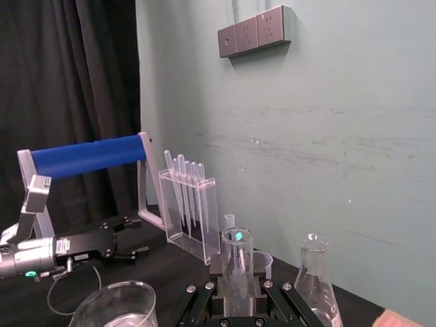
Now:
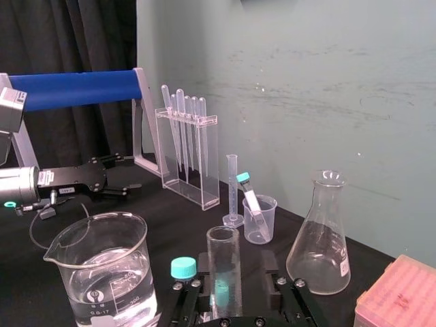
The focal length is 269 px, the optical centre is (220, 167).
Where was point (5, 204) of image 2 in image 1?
[26, 274]
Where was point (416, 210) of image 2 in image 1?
[408, 253]
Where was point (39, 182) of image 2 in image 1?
[57, 251]
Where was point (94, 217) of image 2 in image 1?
[108, 287]
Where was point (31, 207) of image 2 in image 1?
[48, 273]
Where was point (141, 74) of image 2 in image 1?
[145, 138]
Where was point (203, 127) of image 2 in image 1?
[202, 190]
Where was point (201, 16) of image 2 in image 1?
[197, 78]
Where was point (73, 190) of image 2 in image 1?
[86, 256]
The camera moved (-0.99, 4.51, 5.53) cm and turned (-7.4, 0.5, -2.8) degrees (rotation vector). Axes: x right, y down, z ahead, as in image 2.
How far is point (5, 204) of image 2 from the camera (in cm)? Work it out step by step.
In image 1: (26, 274)
Lens distortion: small
Without the rotation = (26, 274) rotated by (7.4, -0.5, 2.8) degrees = (26, 227)
Shift in y = 227 - 204 = 23 px
Pixels from centre = 227 - 167 = 60 px
Depth = (focal length * move down - pixels from centre * move ahead) / shift = (269 * 4.51 - 60 * 5.53) / 23 = (1213.19 - 331.8) / 23 = 881.39 / 23 = 38.3 cm
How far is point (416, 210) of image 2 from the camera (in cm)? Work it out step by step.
In image 1: (408, 253)
Lens distortion: small
Without the rotation = (408, 253) rotated by (7.4, -0.5, 2.8) degrees = (395, 224)
Shift in x = 395 - 416 = -21 px
Pixels from centre = 395 - 220 = 175 px
Depth = (focal length * move right - pixels from centre * move ahead) / shift = (269 * (-0.99) - 175 * 5.53) / (-21) = (-266.31 - 967.75) / (-21) = -1234.06 / (-21) = 58.8 cm
